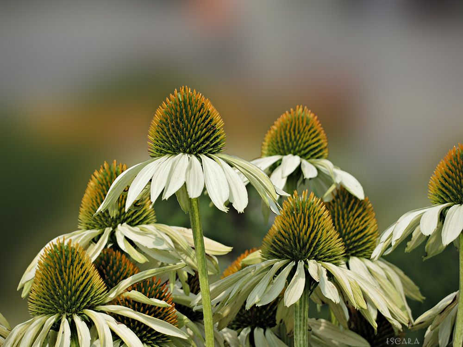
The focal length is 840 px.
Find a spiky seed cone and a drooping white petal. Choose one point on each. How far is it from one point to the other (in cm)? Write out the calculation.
Spiky seed cone: pixel (303, 232), depth ≈ 38.4 cm
Drooping white petal: pixel (144, 319), depth ≈ 35.1 cm
Gap across the image ≈ 7.7 cm
Depth gap = 38.4 - 35.1 = 3.3 cm
Total distance = √(gap across the image² + depth gap²) = √(7.7² + 3.3²) = 8.4 cm
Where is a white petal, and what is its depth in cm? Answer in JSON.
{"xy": [122, 184], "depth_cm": 34.6}
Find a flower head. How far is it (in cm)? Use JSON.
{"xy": [190, 160], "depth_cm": 35.5}
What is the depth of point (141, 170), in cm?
34.9
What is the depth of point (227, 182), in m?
0.34
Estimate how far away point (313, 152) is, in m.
0.48
